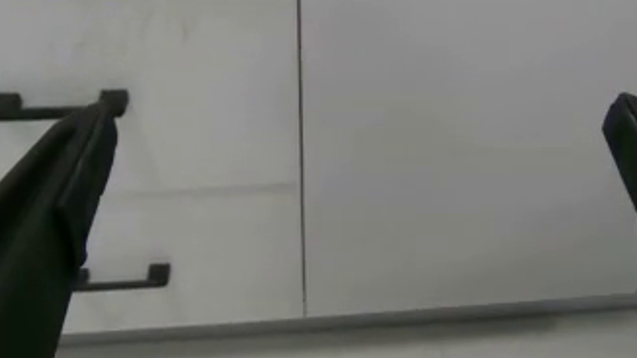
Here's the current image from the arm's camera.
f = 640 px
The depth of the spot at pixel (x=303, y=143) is 54.4 cm.
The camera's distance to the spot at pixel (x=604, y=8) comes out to 48.2 cm.
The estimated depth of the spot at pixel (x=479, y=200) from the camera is 61.0 cm.
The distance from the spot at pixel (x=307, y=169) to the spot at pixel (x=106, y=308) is 28.0 cm.
